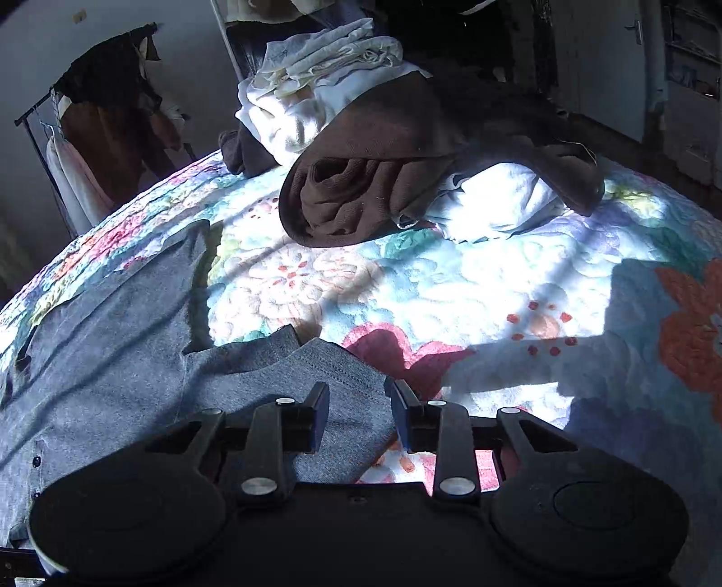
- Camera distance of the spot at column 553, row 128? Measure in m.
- 0.242 m.
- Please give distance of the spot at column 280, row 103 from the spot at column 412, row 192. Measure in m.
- 0.274 m.
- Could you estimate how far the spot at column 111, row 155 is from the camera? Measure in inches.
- 31.7 in.
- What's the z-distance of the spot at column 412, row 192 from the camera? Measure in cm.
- 26.8 cm.
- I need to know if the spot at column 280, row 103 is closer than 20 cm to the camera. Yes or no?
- No.
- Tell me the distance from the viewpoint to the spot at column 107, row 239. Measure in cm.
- 54.0 cm.
